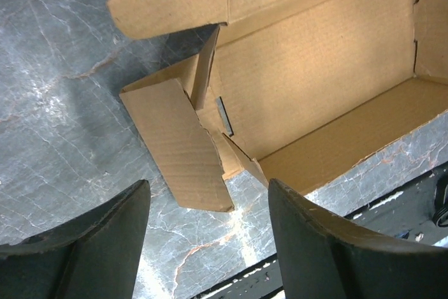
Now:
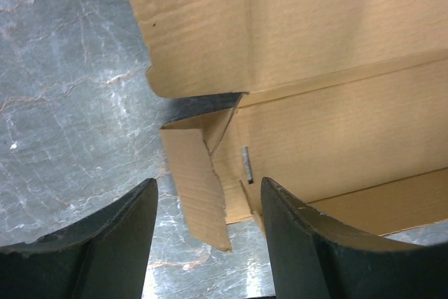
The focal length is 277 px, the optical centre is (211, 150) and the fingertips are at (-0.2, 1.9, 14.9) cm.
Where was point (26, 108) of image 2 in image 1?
out of view
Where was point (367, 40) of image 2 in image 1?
out of view
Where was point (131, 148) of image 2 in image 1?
[136, 141]
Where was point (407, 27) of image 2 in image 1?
out of view
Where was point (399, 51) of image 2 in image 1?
out of view
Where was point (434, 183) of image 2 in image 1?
[397, 98]
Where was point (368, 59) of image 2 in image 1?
out of view
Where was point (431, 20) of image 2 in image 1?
out of view
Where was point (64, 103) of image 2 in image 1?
[43, 113]
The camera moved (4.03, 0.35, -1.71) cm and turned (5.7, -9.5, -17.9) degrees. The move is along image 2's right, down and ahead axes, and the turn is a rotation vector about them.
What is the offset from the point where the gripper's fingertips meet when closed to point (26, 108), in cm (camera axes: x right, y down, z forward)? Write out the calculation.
In image 1: out of view, so can't triangulate
Estimated depth: about 18.4 cm
Right of the camera: about -12.5 cm
Down from the camera: about -2.8 cm
Offset = (right, down, depth) - fingertips = (-12.5, -2.8, 18.4) - (-0.2, 1.9, 14.9) = (-12.3, -4.7, 3.5) cm
Would closing now pinch that exact spot? no
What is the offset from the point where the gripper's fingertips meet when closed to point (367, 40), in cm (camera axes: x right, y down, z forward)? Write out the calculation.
In image 1: out of view, so can't triangulate
Estimated depth: about 13.1 cm
Right of the camera: about 7.5 cm
Down from the camera: about -5.3 cm
Offset = (right, down, depth) - fingertips = (7.5, -5.3, 13.1) - (-0.2, 1.9, 14.9) = (7.7, -7.2, -1.8) cm
Would closing now pinch that exact spot? no
